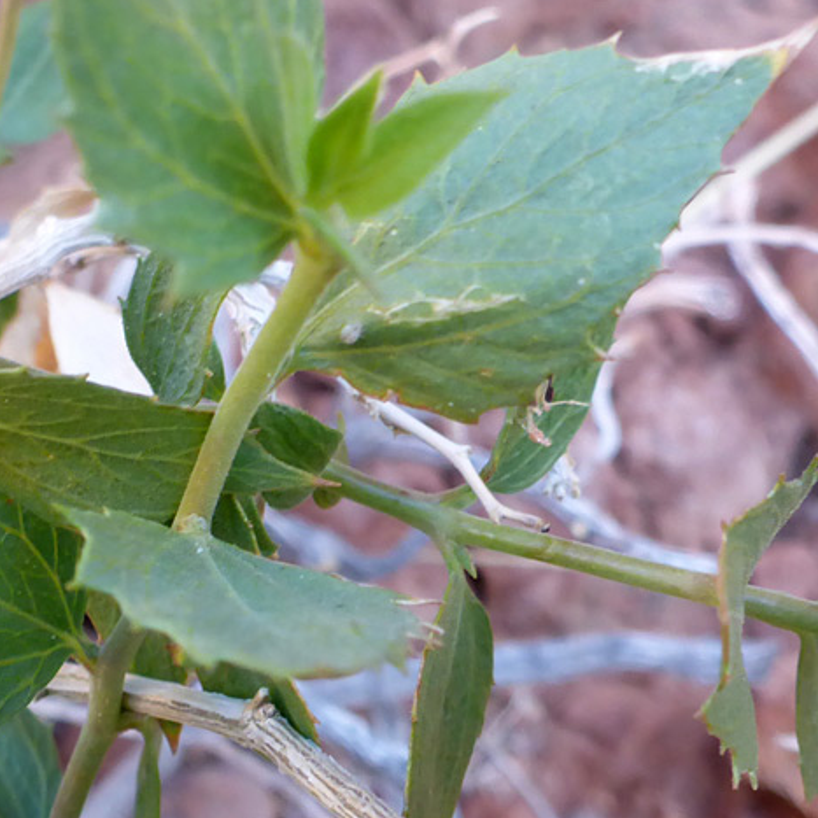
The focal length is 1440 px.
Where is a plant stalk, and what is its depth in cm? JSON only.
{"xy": [186, 515], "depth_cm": 9.0}
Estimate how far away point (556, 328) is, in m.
0.088
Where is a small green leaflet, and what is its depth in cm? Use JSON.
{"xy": [529, 225], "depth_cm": 9.0}
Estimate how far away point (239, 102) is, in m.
0.076
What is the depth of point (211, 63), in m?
0.075
